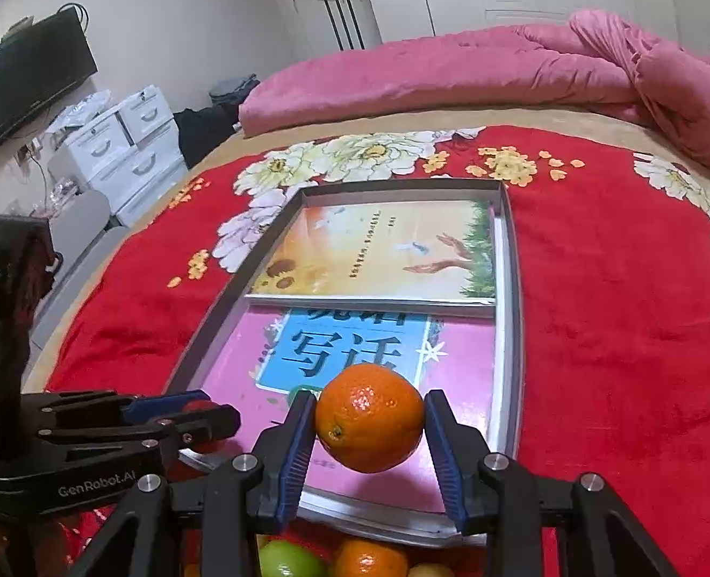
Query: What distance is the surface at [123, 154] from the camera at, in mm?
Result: 1075 mm.
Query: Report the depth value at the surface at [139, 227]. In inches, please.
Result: 22.2 in.
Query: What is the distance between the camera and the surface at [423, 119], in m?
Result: 0.544 m.
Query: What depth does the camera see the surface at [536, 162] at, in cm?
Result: 32.1 cm.
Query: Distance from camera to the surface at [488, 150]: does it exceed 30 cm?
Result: Yes.
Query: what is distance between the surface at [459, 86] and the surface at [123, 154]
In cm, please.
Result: 132.3 cm.
